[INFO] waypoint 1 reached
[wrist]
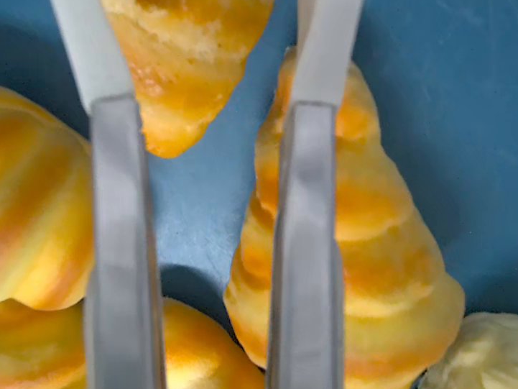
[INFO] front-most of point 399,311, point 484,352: point 399,311
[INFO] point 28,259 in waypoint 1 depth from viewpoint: 16 cm
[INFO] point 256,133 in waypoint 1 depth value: 18 cm
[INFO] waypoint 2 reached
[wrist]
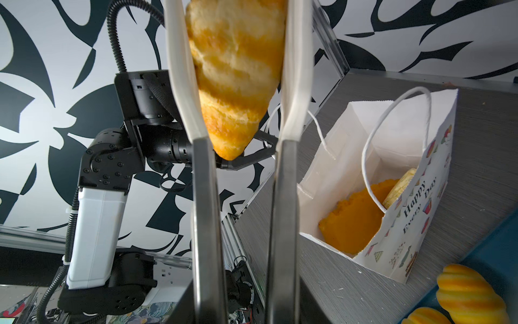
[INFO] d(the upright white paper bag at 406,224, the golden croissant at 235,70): 30 cm
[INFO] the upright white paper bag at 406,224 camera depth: 25 cm
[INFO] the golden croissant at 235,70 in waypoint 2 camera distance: 9 cm
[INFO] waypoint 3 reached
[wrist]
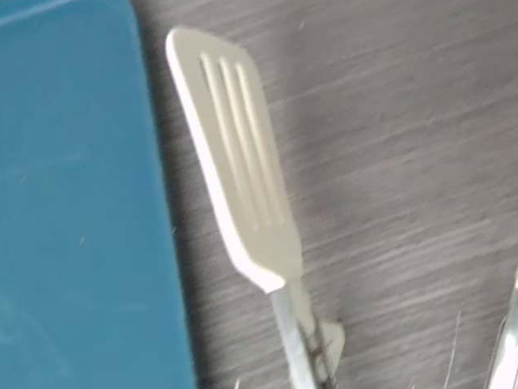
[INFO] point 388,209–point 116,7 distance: 16 cm
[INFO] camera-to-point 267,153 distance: 22 cm
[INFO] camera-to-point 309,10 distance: 25 cm
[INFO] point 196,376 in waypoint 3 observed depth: 24 cm
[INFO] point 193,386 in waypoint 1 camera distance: 20 cm
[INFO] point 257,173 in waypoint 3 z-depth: 21 cm
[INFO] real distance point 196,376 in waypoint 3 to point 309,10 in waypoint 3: 16 cm
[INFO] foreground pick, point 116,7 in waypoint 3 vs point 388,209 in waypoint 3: point 388,209 in waypoint 3
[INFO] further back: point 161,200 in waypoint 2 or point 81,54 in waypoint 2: point 161,200 in waypoint 2
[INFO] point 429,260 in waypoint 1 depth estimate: 17 cm
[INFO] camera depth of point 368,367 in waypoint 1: 16 cm
